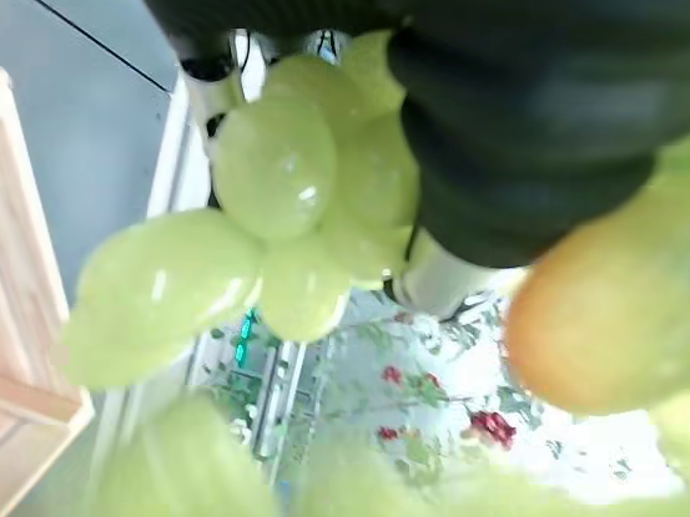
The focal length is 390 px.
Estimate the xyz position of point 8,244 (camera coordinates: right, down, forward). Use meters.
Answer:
(-0.295, -0.012, 0.339)

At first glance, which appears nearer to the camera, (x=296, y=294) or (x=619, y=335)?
(x=619, y=335)

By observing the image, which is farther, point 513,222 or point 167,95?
point 167,95

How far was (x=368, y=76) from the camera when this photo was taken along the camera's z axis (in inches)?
3.75

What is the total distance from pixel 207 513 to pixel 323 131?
0.084 m

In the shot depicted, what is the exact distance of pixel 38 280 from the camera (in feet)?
1.152

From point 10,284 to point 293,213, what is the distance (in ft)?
1.332

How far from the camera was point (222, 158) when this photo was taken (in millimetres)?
95

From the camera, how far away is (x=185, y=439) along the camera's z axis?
0.273 feet

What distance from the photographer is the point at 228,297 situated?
0.094 metres

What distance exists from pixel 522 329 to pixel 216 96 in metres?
0.101

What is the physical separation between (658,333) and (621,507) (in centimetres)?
3.4

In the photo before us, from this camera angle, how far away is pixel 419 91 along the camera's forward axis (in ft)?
0.208

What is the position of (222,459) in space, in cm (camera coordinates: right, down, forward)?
(-2.6, 4.3, 8.2)

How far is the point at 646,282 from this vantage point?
0.063 meters

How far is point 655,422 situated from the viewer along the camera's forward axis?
7.3 cm

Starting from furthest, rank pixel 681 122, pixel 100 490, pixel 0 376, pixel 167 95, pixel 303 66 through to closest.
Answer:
pixel 167 95
pixel 0 376
pixel 303 66
pixel 100 490
pixel 681 122

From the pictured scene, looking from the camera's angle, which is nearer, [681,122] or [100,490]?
[681,122]

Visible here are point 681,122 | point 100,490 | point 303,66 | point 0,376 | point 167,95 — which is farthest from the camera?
point 167,95

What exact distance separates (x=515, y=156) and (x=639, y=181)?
0.020 m

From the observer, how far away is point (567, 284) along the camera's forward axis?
2.70 inches

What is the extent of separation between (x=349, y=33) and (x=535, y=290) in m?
0.065

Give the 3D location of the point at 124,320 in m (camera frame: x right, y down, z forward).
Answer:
(-0.051, 0.014, 0.090)
